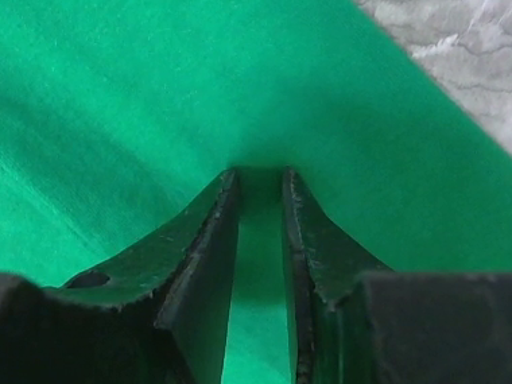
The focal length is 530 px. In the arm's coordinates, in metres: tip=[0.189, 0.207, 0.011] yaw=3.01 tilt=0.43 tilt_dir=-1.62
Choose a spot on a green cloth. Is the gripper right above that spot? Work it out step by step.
Green cloth: at (76, 34)
Spot straight below the gripper: (258, 183)
Error right in the image ≈ -0.045 m
Error up in the image ≈ 0.043 m
Image right, in the arm's axes = (cos(yaw), sin(yaw)) = (cos(3.01), sin(3.01)) = (-0.991, 0.131)
Image up, in the arm's axes = (-sin(yaw), cos(yaw)) = (-0.131, -0.991)
Move = error right · image right + error up · image up = -0.045 · (-0.991, 0.131) + 0.043 · (-0.131, -0.991) = (0.039, -0.049) m
Goal = tip + move = (0.189, 0.207) + (0.039, -0.049) = (0.228, 0.158) m
Distance to move = √(0.039² + (-0.049)²) = 0.063 m
Lined up (within 0.02 m)? 0.063 ≥ 0.02, so no
